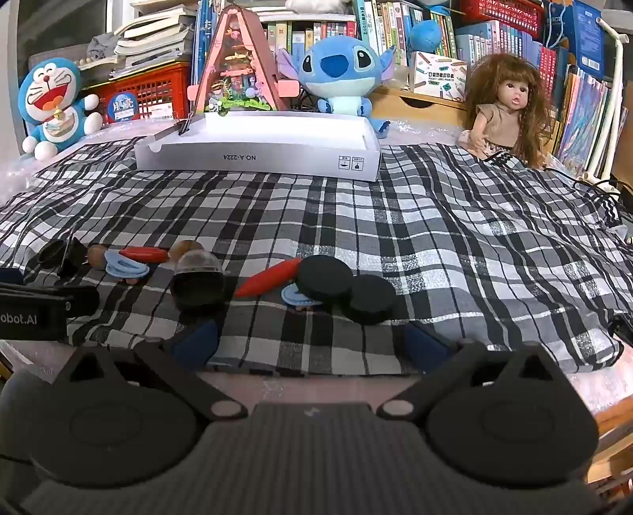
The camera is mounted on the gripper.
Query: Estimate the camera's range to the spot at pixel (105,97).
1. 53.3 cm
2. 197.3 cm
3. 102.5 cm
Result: 1. 53.3 cm
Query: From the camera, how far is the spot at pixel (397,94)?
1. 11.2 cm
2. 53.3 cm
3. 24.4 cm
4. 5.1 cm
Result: 2. 53.3 cm
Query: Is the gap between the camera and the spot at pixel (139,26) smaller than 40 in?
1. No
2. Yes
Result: 2. Yes
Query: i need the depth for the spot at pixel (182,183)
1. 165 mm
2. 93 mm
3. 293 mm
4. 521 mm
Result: 3. 293 mm
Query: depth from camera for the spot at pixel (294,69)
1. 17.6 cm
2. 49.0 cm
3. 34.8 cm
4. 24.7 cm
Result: 2. 49.0 cm
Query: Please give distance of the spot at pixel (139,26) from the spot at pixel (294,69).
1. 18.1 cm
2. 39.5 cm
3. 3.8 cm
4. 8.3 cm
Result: 2. 39.5 cm
